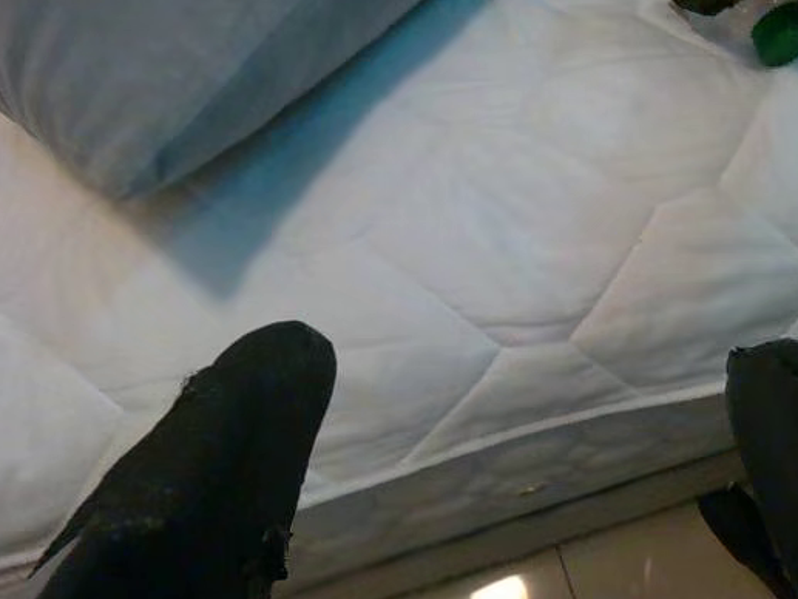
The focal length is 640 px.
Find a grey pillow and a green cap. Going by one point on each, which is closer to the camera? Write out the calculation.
Grey pillow: at (138, 53), depth ≈ 23.6 cm
Green cap: at (783, 34), depth ≈ 33.3 cm
Comparison: 23.6 < 33.3
Closer: grey pillow
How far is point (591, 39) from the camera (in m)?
0.36
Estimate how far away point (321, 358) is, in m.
0.10
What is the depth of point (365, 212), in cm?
32.8
